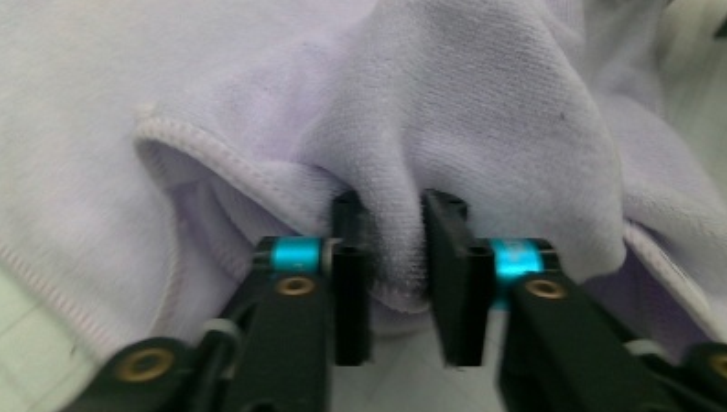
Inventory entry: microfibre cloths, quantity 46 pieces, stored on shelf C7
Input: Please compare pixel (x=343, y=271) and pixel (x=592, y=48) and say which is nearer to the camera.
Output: Pixel (x=343, y=271)
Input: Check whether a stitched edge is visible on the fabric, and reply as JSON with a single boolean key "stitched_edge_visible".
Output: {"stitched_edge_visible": true}
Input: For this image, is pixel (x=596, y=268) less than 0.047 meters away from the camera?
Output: No
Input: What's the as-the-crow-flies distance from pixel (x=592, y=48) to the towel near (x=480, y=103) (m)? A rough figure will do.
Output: 0.15 meters
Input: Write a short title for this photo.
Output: Gripper Pinching a Soft Cloth
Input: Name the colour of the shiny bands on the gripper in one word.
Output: Blue
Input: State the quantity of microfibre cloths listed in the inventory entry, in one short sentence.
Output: The entry lists 46 pieces.
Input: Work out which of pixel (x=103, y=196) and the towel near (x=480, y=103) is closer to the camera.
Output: The towel near (x=480, y=103)
